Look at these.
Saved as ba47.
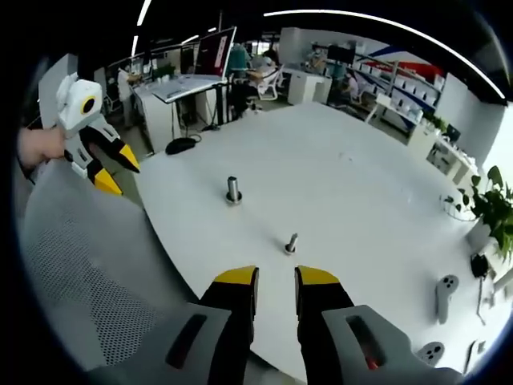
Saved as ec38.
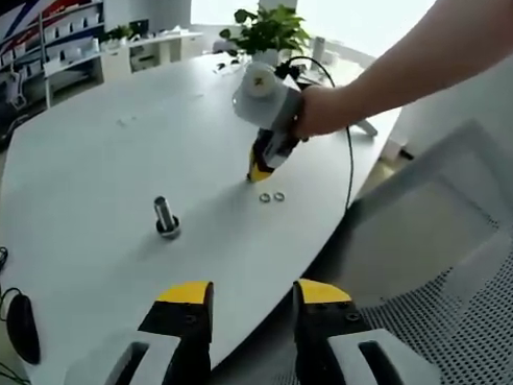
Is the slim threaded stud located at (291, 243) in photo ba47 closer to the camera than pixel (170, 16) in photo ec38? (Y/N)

Y

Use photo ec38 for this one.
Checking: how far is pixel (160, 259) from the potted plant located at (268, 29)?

97.7 cm

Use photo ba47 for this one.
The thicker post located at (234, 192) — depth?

34.6 cm

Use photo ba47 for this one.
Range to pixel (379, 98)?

206.4 cm

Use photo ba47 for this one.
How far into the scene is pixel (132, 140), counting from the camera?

217.8 cm

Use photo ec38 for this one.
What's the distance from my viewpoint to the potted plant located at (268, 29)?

78.6 cm

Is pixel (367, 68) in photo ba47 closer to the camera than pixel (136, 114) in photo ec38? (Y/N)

N

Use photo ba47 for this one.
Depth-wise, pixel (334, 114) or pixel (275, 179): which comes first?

pixel (275, 179)

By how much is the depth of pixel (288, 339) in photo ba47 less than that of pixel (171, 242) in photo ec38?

10.9 cm

